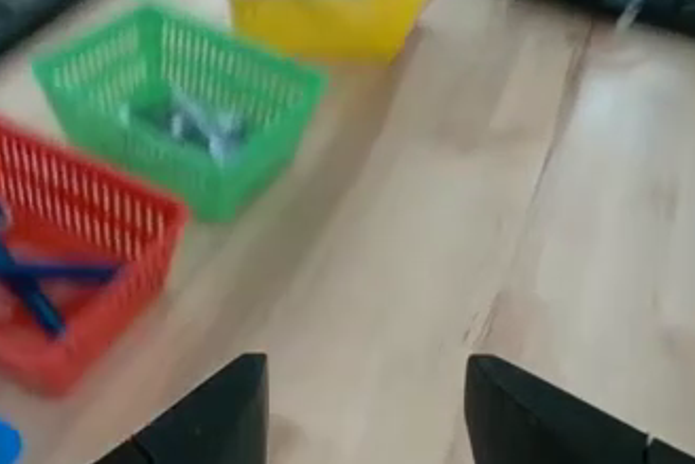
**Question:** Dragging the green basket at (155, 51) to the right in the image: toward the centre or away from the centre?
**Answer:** toward the centre

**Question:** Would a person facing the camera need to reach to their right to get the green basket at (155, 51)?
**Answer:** yes

